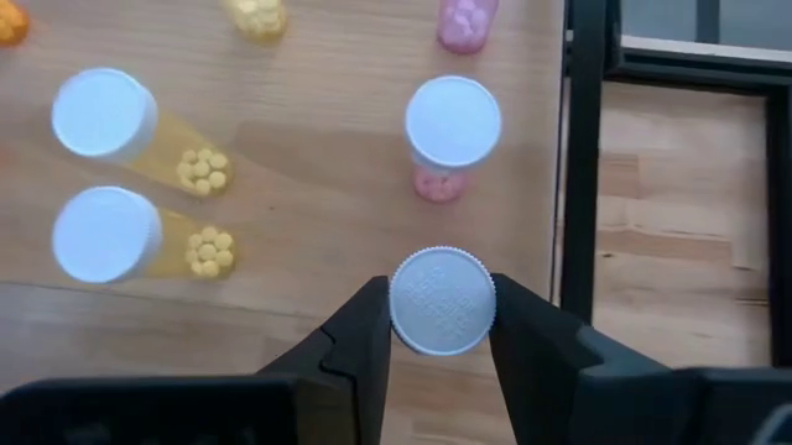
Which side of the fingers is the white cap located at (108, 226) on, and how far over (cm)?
left 9.2

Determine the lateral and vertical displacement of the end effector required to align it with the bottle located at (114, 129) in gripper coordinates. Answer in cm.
left 9.3 / up 4.1

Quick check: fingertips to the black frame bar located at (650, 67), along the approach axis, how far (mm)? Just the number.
250

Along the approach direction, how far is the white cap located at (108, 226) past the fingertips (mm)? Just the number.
5

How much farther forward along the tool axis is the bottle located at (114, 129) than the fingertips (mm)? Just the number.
18

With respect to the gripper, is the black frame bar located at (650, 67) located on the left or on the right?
right

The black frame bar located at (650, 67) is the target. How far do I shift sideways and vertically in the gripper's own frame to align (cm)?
right 18.9 / up 6.1

